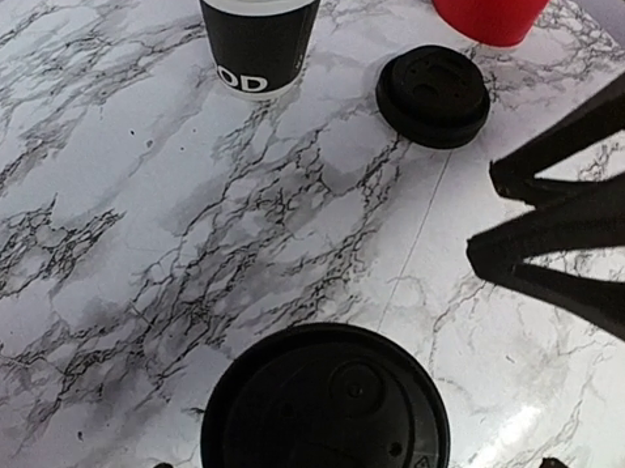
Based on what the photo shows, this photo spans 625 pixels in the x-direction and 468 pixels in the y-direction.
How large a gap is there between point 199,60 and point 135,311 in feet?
0.66

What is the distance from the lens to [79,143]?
0.970ft

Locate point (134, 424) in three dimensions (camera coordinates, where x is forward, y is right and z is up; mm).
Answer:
(232, -108, -110)

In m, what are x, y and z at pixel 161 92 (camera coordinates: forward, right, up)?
(0.317, -0.117, 0.109)

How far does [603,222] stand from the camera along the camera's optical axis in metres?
0.09

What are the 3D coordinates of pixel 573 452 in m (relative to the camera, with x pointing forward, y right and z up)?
(0.243, 0.180, -0.152)

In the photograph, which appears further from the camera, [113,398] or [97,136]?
[97,136]

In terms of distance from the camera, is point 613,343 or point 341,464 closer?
point 341,464

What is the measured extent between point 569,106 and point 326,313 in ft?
1.00

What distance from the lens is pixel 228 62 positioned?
0.915ft

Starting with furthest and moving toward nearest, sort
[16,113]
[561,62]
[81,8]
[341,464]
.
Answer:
[561,62], [81,8], [16,113], [341,464]

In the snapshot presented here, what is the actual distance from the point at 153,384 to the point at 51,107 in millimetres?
231

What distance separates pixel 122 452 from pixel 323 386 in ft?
0.55

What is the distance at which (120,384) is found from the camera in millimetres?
239

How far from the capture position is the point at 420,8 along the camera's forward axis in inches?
15.05

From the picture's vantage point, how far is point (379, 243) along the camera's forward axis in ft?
0.94

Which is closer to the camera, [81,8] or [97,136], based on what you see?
[97,136]

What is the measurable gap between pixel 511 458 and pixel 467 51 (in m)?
0.34

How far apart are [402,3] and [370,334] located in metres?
0.35

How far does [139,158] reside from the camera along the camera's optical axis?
0.29 meters

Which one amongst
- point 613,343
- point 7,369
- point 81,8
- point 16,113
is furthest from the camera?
point 81,8

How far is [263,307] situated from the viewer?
10.43 inches

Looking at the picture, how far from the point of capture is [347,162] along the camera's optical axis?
308 millimetres
